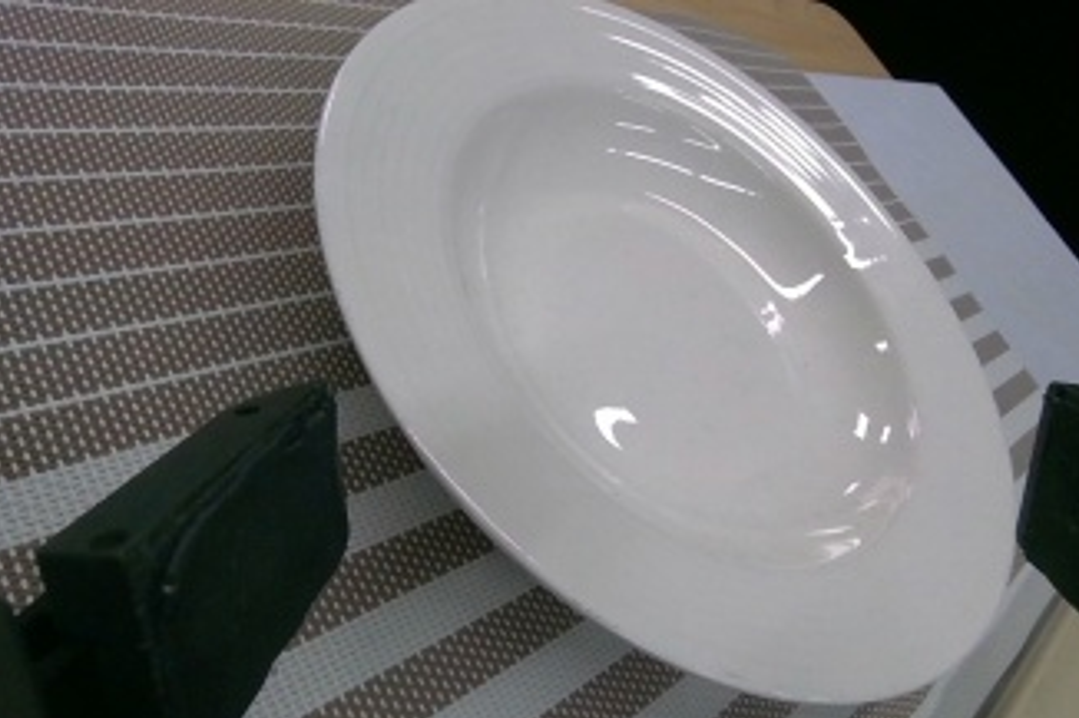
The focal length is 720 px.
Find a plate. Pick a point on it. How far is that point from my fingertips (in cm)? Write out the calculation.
Where the fingertips would meet: at (669, 409), depth ≈ 11.2 cm
Plate: at (666, 355), depth ≈ 20.8 cm
Ahead = object depth - fingertip depth = 20.8 - 11.2 = 9.6 cm
Right of the fingertips ≈ 0.8 cm
Down from the fingertips ≈ -1.4 cm
Total distance = sqrt(ahead^2 + right^2 + down^2) = sqrt(9.6^2 + 0.8^2 + (-1.4)^2) = 9.7 cm
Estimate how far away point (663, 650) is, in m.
0.124
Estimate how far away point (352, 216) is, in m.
0.138
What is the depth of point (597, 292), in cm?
20.5
